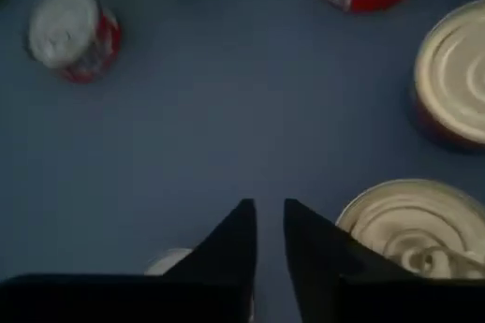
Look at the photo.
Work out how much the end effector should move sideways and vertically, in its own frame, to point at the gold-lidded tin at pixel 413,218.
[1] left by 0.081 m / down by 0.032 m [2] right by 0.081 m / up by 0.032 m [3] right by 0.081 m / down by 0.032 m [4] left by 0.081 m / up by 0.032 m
[3] right by 0.081 m / down by 0.032 m
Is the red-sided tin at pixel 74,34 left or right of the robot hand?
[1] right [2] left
[2] left
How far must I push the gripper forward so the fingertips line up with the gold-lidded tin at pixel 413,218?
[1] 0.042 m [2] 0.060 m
[1] 0.042 m
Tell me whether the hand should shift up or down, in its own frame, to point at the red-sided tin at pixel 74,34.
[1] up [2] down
[1] up
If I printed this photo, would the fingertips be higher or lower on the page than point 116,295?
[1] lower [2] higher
[2] higher
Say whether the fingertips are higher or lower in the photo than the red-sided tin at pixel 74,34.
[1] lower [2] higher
[1] lower
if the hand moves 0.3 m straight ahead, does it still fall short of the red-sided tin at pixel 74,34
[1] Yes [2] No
[2] No
